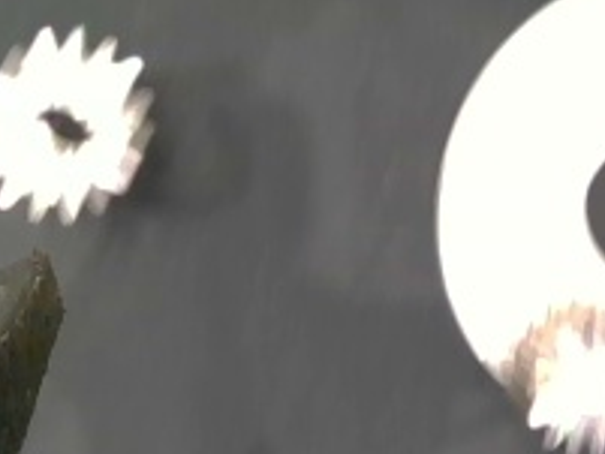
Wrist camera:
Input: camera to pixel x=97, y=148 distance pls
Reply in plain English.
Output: Along the camera's viewing axis, pixel x=97, y=148 is 25.5 cm out.
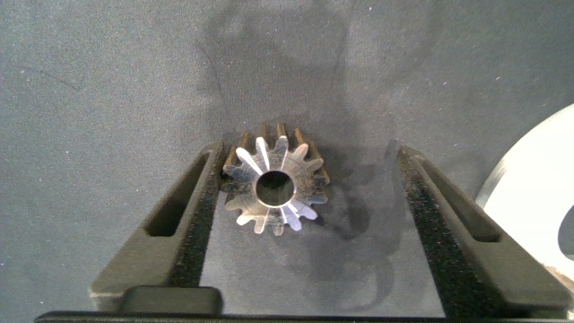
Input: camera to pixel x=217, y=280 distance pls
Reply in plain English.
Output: Along the camera's viewing axis, pixel x=217, y=280 is 15.7 cm out.
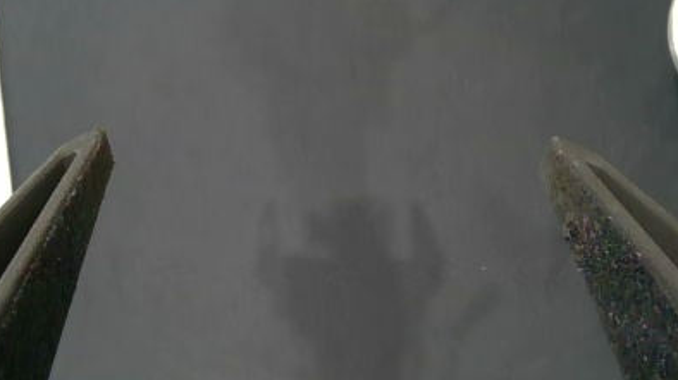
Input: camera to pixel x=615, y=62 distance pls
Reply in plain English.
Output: Along the camera's viewing axis, pixel x=615, y=62 is 41.2 cm out.
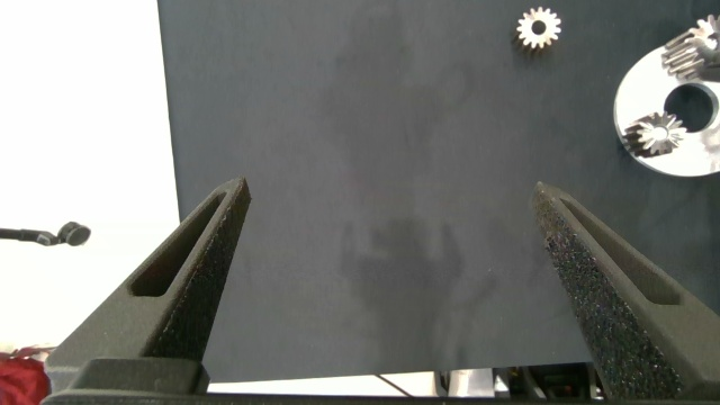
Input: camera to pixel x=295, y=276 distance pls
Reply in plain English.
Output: Along the camera's viewing axis, pixel x=295, y=276 is 42.7 cm out.
